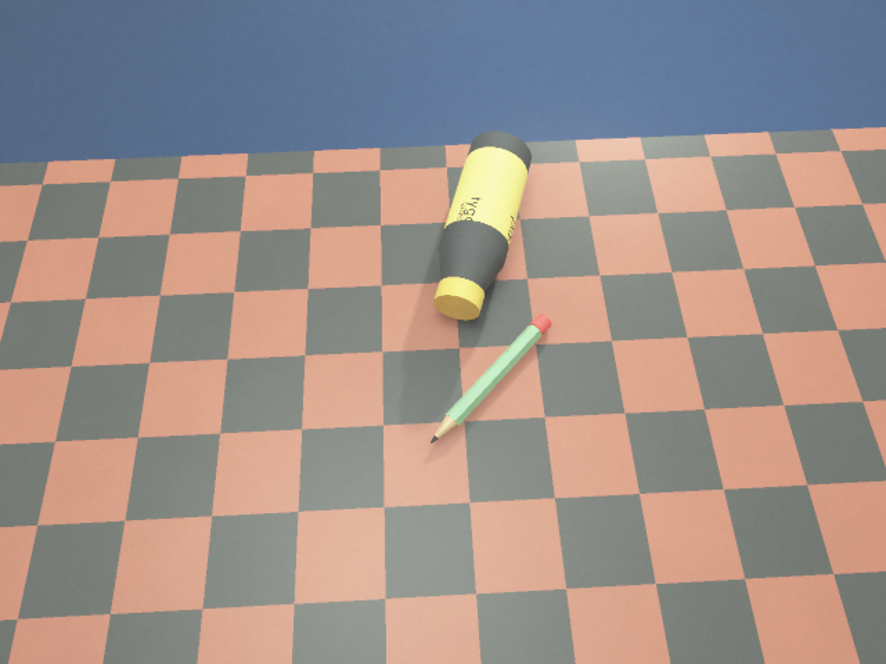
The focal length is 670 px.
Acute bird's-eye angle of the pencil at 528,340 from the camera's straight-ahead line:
42 deg
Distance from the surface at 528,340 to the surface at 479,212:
0.087 m
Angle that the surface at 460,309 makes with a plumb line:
0 deg
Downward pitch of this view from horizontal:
64 deg
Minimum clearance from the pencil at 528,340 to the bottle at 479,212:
0.027 m
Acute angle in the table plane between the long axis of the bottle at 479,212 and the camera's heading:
15 deg
